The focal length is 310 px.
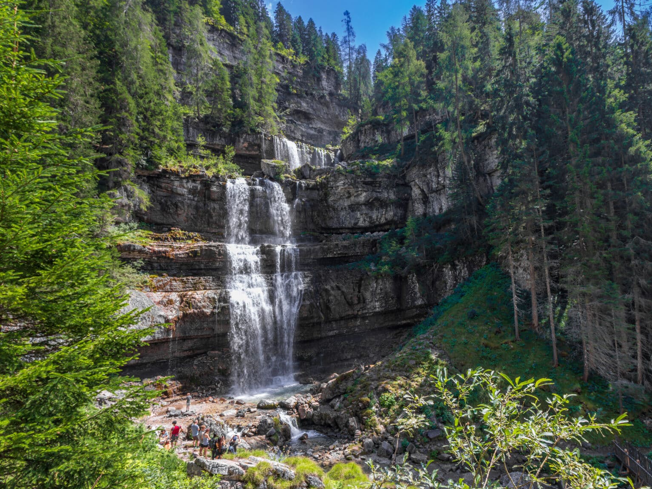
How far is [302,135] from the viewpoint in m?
58.0

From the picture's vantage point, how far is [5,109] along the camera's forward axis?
5081 mm

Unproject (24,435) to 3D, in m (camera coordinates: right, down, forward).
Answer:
(-3.30, 2.13, 3.83)

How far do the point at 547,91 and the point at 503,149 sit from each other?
519cm

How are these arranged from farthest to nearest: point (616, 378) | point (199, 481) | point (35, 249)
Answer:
point (616, 378) > point (199, 481) > point (35, 249)

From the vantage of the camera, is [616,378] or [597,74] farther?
[597,74]

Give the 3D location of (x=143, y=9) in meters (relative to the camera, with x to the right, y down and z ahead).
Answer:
(-22.55, -29.76, 42.62)

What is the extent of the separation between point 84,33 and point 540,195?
34.4 meters

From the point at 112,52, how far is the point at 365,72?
53.6 meters

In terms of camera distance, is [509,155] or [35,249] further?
[509,155]

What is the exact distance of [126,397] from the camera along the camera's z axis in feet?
16.7

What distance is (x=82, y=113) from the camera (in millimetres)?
23813

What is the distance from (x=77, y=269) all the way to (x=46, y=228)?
2.51ft

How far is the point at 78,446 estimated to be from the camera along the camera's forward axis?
15.1 ft

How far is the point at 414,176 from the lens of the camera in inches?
1393

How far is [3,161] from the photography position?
497 centimetres

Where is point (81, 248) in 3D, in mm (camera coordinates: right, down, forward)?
(-3692, 64, 5247)

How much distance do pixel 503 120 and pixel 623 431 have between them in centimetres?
2372

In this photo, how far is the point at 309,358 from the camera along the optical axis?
27618mm

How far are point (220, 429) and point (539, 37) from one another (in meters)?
43.7

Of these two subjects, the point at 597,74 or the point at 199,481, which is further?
the point at 597,74

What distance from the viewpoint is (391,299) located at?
95.6 feet

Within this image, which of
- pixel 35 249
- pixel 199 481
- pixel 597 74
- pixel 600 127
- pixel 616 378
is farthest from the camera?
pixel 597 74
